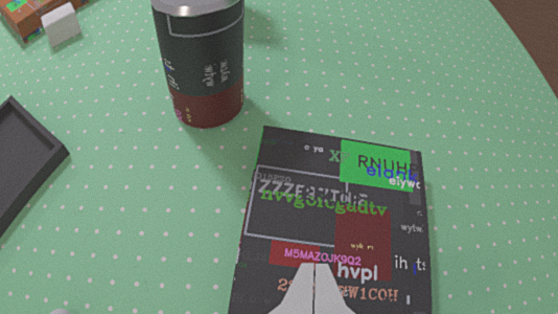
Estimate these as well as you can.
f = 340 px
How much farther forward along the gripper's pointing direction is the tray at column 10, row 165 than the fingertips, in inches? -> Close to 2.5 in.
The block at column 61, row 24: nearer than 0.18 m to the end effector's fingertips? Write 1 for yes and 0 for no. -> 0
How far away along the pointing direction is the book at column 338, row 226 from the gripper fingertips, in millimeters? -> Approximately 60 mm.
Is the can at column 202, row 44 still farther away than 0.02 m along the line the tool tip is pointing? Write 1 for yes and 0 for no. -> 1
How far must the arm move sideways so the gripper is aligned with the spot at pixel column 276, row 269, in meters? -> Just about 0.024 m left.
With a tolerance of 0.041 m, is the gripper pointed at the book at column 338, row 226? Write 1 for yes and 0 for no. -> 1
